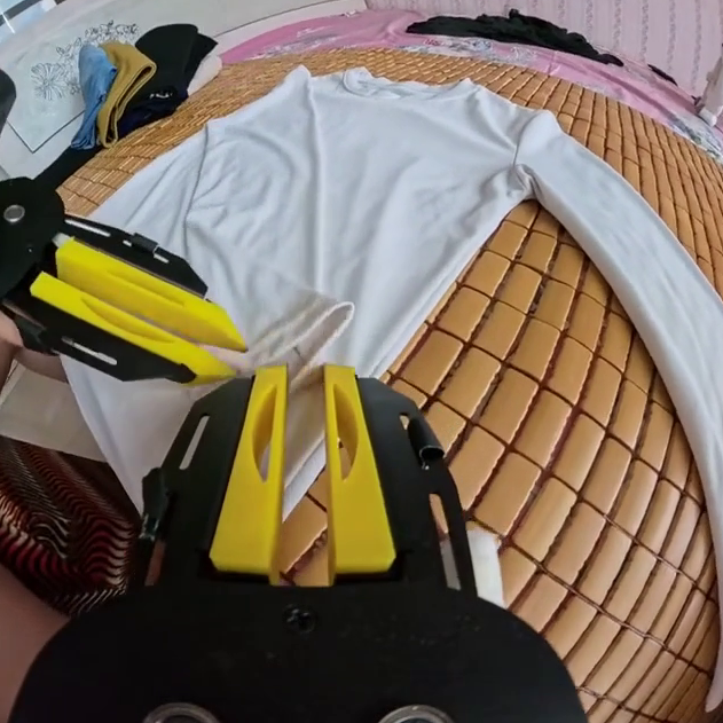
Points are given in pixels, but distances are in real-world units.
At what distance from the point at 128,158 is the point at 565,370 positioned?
2.503 feet

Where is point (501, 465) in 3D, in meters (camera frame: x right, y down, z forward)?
(0.076, 0.054, 0.161)

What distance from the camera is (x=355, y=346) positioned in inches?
7.63

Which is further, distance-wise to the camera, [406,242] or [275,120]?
[275,120]

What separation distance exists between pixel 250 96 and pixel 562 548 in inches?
31.14

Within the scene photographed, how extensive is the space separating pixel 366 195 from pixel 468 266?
0.116 m

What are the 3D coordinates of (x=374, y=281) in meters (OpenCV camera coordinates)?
(0.009, -0.055, 0.217)

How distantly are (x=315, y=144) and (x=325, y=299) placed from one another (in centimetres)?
25.1

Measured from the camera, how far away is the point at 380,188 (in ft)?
0.891

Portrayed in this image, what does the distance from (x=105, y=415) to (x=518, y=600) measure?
305 mm

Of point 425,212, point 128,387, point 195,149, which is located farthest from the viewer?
point 195,149

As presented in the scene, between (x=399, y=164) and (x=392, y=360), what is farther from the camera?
(x=399, y=164)

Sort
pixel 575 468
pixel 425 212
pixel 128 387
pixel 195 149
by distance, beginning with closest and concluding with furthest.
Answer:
1. pixel 575 468
2. pixel 128 387
3. pixel 425 212
4. pixel 195 149

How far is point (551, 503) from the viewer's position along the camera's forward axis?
0.148 m

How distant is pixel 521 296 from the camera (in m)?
0.208

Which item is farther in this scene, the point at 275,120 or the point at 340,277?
the point at 275,120

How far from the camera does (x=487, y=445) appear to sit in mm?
167

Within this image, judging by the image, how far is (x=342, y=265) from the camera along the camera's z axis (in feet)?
0.750

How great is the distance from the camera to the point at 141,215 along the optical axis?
0.315m

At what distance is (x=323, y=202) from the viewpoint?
27.0 cm

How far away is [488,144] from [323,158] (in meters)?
0.187

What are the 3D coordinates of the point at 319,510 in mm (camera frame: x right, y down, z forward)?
(-21, 79, 159)

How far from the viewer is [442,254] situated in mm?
224
